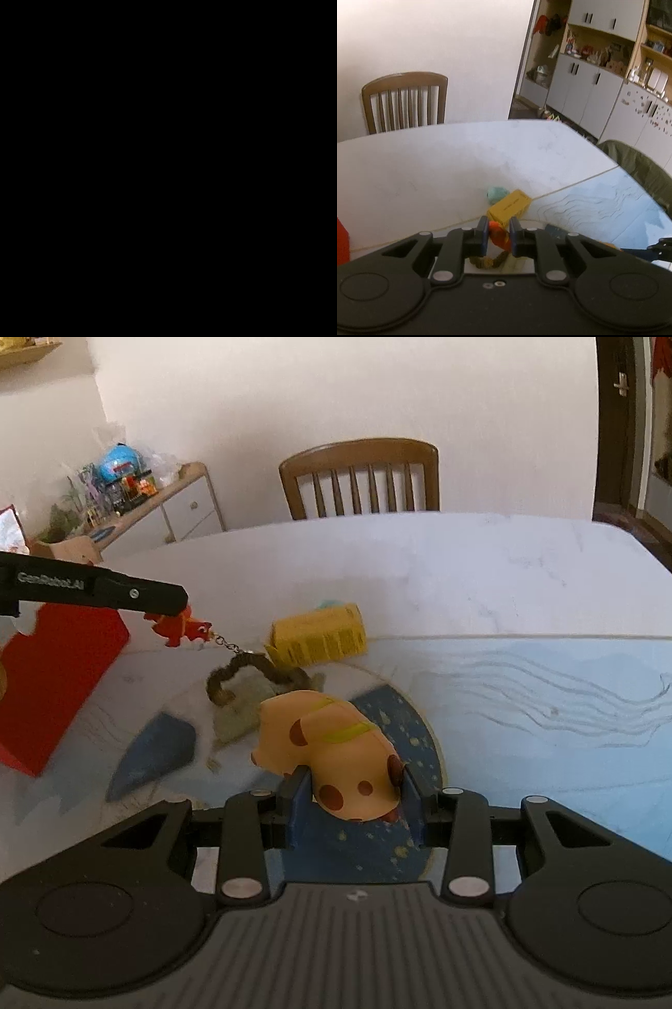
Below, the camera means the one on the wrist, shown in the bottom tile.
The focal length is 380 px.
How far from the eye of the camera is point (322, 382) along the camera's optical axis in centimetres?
87.9

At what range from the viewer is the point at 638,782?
6.91 inches

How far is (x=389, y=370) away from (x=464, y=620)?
0.949 meters

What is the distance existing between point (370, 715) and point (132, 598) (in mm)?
168

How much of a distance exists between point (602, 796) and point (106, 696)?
42.2 centimetres

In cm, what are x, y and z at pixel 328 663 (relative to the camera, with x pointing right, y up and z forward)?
(-0.6, 0.8, 31.0)

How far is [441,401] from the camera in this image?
867mm

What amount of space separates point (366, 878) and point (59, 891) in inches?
6.45

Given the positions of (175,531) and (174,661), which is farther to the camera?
(175,531)

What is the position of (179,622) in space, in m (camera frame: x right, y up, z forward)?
(-0.094, 0.031, 0.218)

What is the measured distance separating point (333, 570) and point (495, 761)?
0.285 meters

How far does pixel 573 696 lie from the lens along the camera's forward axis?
236mm

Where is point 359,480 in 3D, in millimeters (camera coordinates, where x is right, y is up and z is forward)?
(63, 553, 1009)

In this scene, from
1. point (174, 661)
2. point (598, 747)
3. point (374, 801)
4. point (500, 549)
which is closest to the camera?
point (374, 801)

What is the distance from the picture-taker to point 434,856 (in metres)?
0.180

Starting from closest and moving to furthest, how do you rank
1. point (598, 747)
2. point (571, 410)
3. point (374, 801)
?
point (374, 801) < point (598, 747) < point (571, 410)

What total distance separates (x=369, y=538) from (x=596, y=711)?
0.347 metres

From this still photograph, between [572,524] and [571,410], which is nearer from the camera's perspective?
[572,524]

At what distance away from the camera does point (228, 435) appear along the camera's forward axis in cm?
102.1

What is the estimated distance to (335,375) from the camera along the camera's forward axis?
0.860 metres

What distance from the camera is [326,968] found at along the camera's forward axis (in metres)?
0.039

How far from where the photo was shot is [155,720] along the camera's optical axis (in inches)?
11.84

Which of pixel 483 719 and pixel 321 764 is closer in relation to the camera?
pixel 321 764
